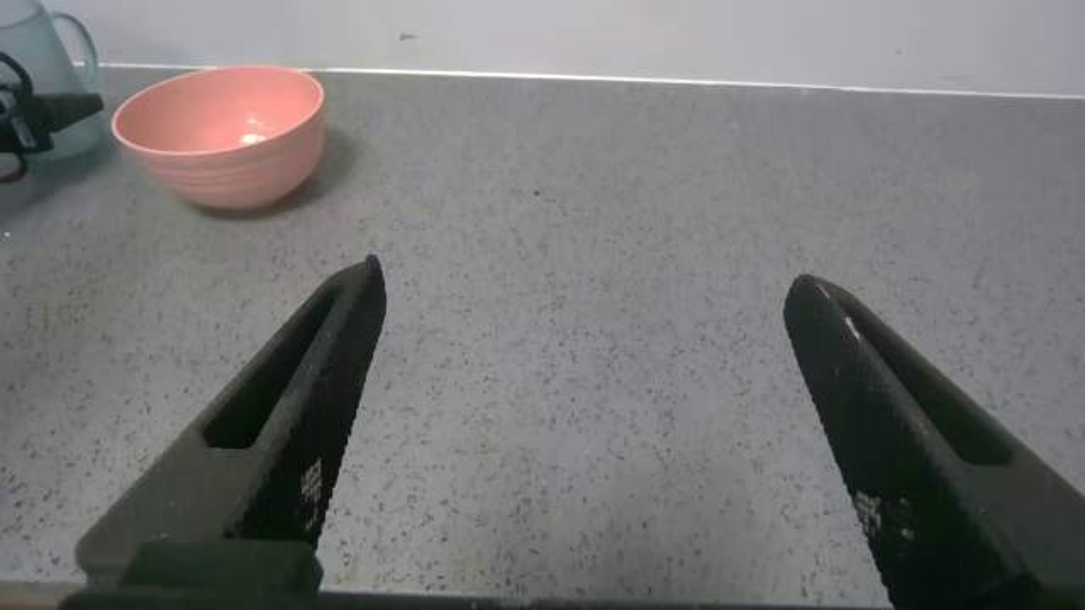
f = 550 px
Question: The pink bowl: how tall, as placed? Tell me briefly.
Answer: I'd say 2.8 inches.

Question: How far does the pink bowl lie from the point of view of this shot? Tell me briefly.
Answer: About 18.7 inches.

